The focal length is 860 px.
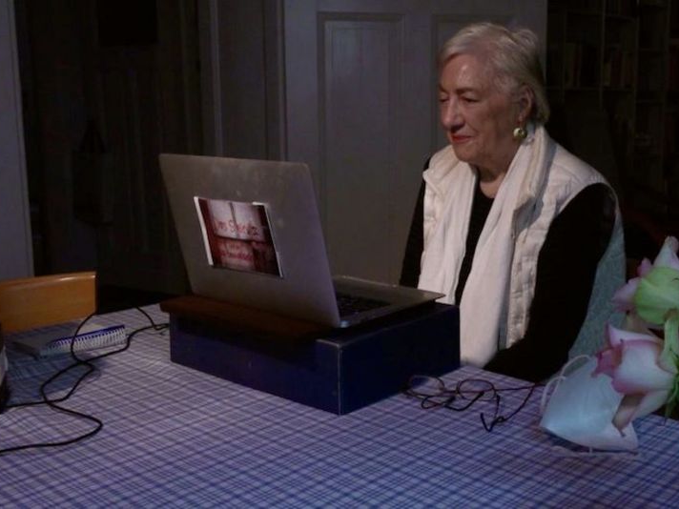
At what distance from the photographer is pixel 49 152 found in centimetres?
465

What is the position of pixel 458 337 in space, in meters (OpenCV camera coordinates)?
(0.18, 0.13, 1.31)

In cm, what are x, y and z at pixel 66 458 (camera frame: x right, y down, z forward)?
(-32, 24, 102)

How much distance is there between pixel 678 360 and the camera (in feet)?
1.75

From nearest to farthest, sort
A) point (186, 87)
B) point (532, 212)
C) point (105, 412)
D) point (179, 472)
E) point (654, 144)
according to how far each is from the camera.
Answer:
1. point (179, 472)
2. point (105, 412)
3. point (532, 212)
4. point (186, 87)
5. point (654, 144)

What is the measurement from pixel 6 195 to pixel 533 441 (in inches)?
92.0

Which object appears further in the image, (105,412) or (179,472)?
(105,412)

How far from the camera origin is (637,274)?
0.64 metres

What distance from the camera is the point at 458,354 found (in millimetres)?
1312

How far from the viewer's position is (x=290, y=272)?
116 cm

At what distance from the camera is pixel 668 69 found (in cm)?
515

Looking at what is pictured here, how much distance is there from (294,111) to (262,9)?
0.38 meters

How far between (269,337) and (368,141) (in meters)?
1.99

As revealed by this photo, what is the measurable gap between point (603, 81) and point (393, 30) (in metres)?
2.15

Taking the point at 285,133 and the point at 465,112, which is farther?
the point at 285,133

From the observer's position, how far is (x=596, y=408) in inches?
39.0

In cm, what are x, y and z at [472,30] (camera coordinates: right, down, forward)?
(28, -48, 183)

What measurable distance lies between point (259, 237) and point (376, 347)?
0.72ft

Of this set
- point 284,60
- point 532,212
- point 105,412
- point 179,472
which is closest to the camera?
point 179,472

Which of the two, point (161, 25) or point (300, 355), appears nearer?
point (300, 355)

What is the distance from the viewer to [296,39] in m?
2.94

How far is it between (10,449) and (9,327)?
0.59m

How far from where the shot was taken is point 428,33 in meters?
3.06
